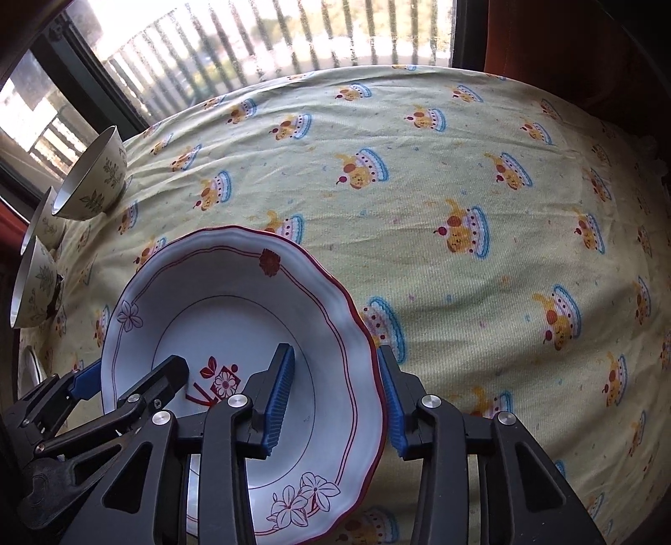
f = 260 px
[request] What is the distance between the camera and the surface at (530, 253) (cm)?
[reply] 12.5
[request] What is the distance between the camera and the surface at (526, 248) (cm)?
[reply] 12.7
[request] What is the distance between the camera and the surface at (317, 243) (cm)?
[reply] 15.1
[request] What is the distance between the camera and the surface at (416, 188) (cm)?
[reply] 15.3
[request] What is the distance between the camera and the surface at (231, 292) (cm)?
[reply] 13.3
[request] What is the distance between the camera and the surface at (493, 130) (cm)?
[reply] 16.2
